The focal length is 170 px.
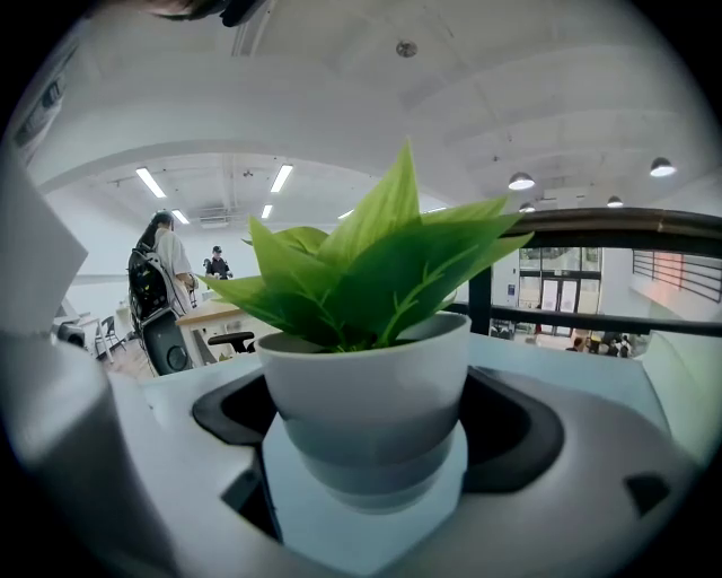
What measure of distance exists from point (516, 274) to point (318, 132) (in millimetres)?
7474

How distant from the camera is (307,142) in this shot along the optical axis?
1.462 metres

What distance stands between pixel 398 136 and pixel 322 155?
152.6 centimetres

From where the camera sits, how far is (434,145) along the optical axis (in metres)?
2.791

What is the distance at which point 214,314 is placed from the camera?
2.587 ft

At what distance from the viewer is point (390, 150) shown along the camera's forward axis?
216.7 centimetres

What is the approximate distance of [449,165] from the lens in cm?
323.7

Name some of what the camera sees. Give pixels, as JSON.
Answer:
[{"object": "white pot", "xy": [367, 396]}]

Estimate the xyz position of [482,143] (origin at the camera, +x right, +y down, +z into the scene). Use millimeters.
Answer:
(2575, -3137, 2670)

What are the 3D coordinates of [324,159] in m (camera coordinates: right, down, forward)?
(-0.472, -1.411, 1.632)

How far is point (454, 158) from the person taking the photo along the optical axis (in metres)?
3.316

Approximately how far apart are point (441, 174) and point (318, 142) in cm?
275.7

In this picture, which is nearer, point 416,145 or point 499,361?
point 499,361

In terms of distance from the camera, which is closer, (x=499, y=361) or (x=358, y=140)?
(x=499, y=361)

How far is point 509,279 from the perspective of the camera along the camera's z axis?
17.886 feet

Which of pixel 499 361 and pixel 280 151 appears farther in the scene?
pixel 280 151

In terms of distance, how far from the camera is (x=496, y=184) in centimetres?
414.0

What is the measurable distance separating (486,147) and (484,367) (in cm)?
484.8
